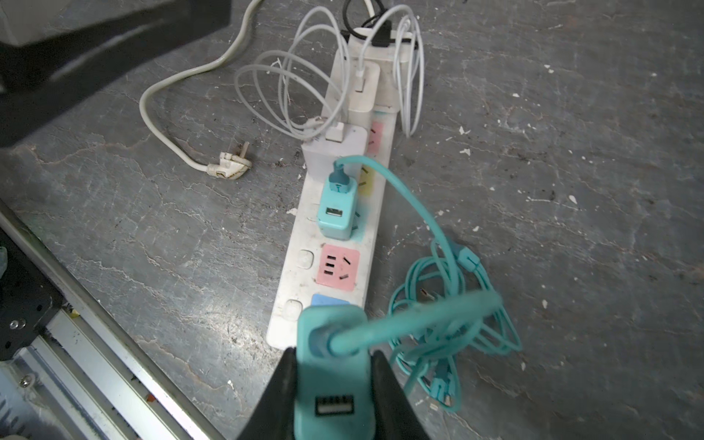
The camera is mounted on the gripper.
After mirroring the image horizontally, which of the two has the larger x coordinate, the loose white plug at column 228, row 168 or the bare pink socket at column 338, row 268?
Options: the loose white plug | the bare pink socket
the loose white plug
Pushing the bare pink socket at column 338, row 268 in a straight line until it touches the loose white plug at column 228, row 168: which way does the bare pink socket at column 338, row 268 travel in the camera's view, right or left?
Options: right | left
left
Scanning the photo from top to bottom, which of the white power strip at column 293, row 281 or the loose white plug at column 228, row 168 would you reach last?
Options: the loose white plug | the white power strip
the white power strip
